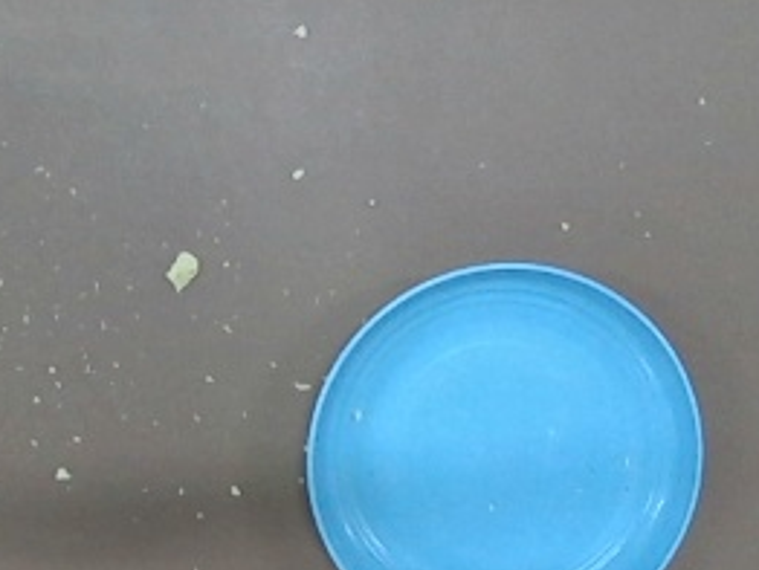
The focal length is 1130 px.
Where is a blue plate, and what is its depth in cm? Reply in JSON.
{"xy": [508, 432], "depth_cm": 57.8}
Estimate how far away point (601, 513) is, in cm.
58.3
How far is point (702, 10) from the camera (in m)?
0.558
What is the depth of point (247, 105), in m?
0.558
